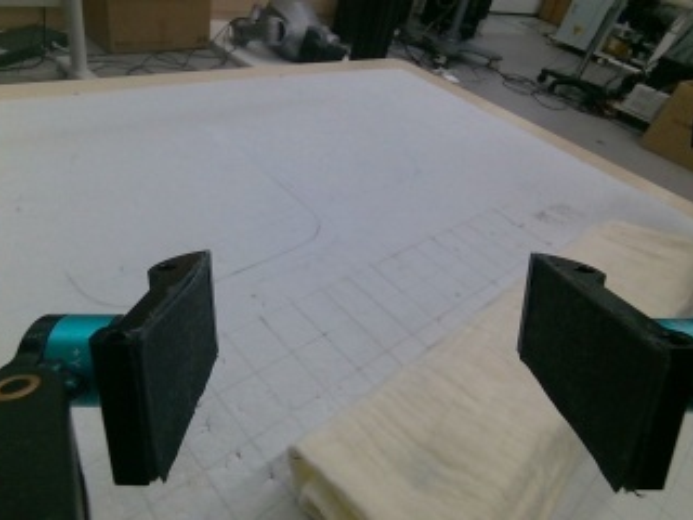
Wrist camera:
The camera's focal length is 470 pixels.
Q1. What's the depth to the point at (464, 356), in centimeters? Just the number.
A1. 20.1

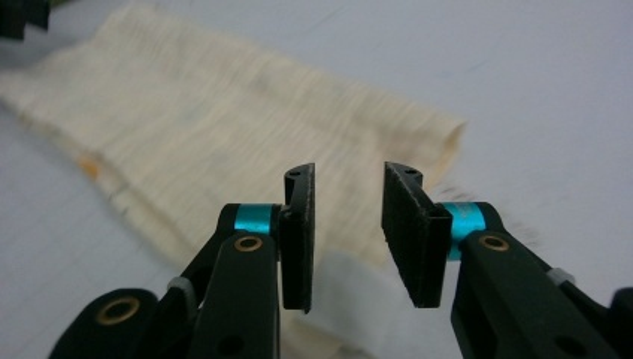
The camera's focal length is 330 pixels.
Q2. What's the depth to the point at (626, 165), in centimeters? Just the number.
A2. 17.3

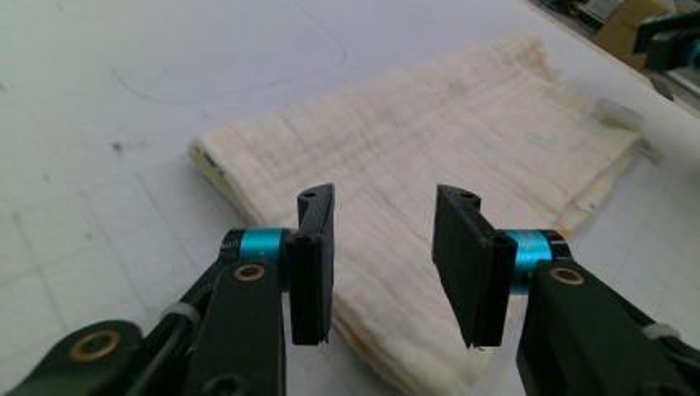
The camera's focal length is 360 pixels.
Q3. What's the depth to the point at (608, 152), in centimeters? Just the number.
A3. 27.3

